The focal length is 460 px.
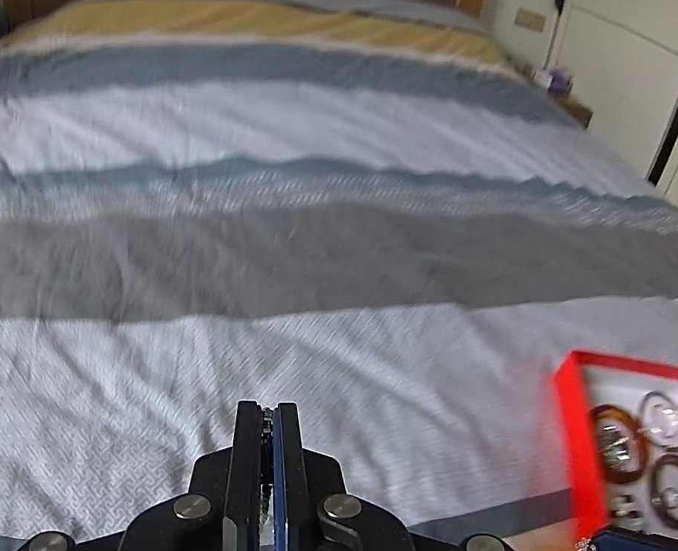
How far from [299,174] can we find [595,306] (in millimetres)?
371

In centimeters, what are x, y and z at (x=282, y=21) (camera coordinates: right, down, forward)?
(-13.5, -71.8, 115.0)

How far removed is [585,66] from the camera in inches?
67.16

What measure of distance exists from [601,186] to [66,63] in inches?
45.21

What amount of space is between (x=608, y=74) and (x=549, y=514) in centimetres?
195.1

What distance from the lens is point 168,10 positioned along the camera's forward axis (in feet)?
3.494

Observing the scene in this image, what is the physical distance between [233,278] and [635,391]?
1.314 feet

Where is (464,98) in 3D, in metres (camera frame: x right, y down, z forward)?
(0.293, -0.397, 0.961)

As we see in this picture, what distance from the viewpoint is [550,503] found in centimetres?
27.5

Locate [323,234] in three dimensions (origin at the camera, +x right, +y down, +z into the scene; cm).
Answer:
(-1.4, -4.0, 44.8)

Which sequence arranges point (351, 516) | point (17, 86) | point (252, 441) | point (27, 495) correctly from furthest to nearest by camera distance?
point (17, 86)
point (27, 495)
point (252, 441)
point (351, 516)

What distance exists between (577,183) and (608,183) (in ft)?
0.423

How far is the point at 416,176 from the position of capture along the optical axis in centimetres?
59.6

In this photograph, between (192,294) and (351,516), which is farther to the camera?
(192,294)

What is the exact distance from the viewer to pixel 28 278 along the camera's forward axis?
342 mm

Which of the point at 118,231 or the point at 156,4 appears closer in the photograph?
the point at 118,231

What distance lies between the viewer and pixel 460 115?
0.847m

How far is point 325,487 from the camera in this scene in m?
0.090

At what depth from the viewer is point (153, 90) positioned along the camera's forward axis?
0.718m

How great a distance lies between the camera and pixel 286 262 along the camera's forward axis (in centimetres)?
41.2

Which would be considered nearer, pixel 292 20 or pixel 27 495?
pixel 27 495

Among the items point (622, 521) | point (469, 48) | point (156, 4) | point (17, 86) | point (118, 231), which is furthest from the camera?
point (469, 48)

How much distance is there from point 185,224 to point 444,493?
338 millimetres
